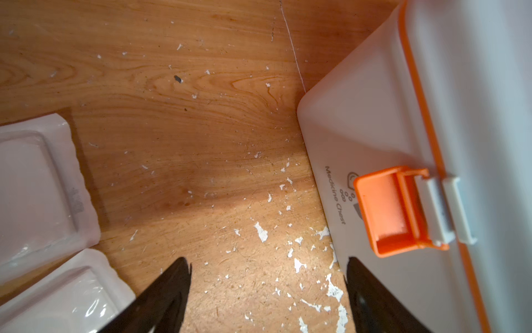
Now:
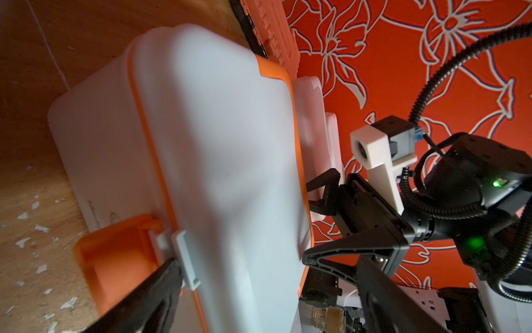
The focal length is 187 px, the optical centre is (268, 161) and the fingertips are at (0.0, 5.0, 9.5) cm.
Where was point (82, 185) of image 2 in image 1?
[319, 153]
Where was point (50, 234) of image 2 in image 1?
[293, 186]
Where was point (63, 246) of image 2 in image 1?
[298, 196]
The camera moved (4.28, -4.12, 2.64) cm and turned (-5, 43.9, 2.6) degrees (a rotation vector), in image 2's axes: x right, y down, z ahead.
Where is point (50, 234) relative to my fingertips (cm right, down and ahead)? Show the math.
Match in image 1: (293, 186)
Lens distortion: small
Corrected for the turn = (293, 186) rotated by (5, -43.9, -2.6) degrees = (132, 175)
Parallax in x = 132 - 50 = 82 px
Pixels from centre = 132 - 268 = -136 px
Depth = (focal length * move right - pixels from centre * move ahead) / parallax = (187 * 4.28 - (-136) * 2.64) / 82 = (800.36 - (-359.04)) / 82 = 1159.4 / 82 = 14.1 cm
Right of the camera ≈ -16.5 cm
Down from the camera ≈ 5.2 cm
Offset = (right, down, depth) - fingertips = (-16.5, 5.2, 14.1) - (0.0, 5.0, 9.5) = (-16.5, 0.2, 4.6) cm
Between the fingers? no
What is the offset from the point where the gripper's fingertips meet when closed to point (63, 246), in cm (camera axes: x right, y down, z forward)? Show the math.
Match in image 1: (298, 196)
Lens distortion: small
Corrected for the turn = (298, 196) rotated by (5, -43.9, -2.6) degrees = (140, 186)
Parallax in x = 140 - 63 = 77 px
Pixels from centre = 140 - 268 = -128 px
Depth = (focal length * move right - pixels from centre * move ahead) / parallax = (187 * 4.28 - (-128) * 2.64) / 77 = (800.36 - (-337.92)) / 77 = 1138.28 / 77 = 14.8 cm
Right of the camera ≈ -16.3 cm
Down from the camera ≈ 6.3 cm
Offset = (right, down, depth) - fingertips = (-16.3, 6.3, 14.8) - (0.0, 5.0, 9.5) = (-16.3, 1.3, 5.3) cm
Between the fingers? no
